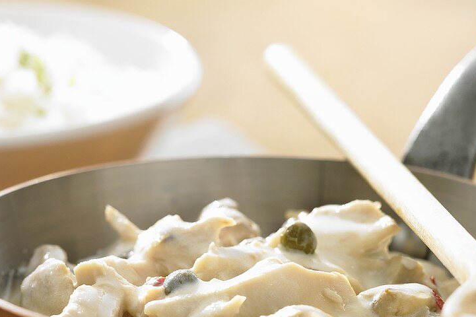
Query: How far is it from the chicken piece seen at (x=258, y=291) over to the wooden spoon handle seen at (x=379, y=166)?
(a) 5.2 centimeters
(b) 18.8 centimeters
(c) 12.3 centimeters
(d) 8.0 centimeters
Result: (d) 8.0 centimeters
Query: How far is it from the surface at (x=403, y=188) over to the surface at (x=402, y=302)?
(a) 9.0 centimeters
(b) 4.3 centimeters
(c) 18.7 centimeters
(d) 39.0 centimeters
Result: (b) 4.3 centimeters
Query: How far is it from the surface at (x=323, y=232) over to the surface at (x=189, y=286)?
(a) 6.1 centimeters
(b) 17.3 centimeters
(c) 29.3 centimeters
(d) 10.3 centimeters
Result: (a) 6.1 centimeters
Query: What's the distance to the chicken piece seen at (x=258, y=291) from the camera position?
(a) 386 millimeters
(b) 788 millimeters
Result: (a) 386 millimeters
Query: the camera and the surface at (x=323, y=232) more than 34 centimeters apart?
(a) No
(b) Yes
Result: (b) Yes
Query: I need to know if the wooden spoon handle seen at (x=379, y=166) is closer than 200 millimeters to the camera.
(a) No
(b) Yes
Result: (a) No
